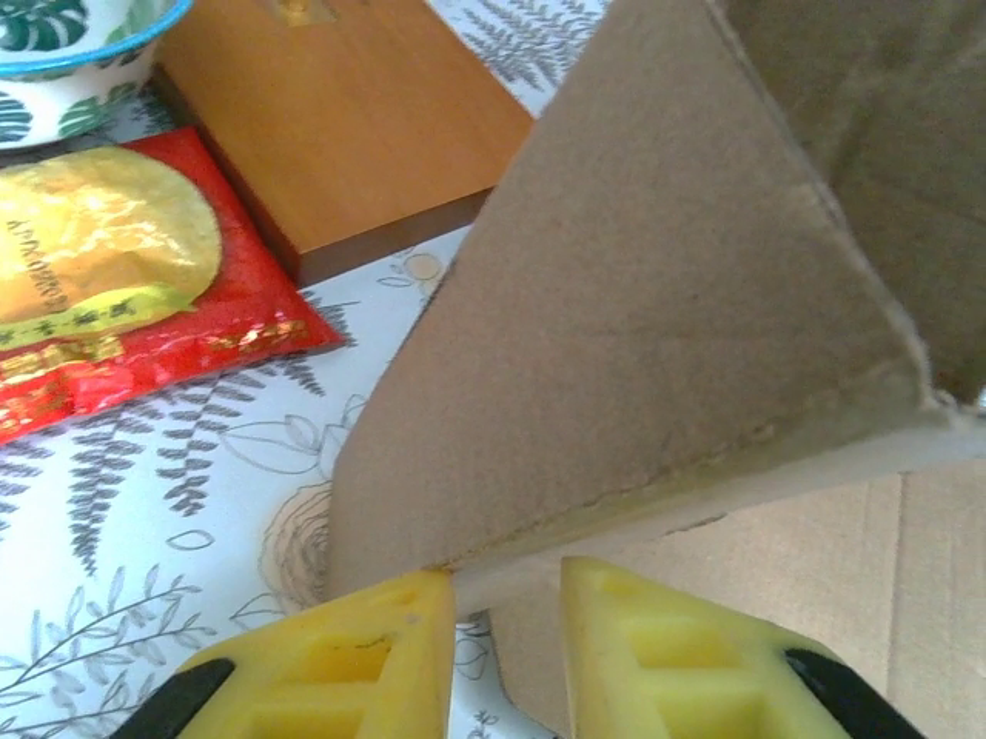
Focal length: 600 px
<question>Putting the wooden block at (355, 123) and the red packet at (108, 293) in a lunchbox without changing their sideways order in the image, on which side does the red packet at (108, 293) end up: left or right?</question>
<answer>left</answer>
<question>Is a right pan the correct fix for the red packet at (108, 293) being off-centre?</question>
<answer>no</answer>
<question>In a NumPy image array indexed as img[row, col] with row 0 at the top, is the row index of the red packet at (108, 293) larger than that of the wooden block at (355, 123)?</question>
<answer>yes</answer>
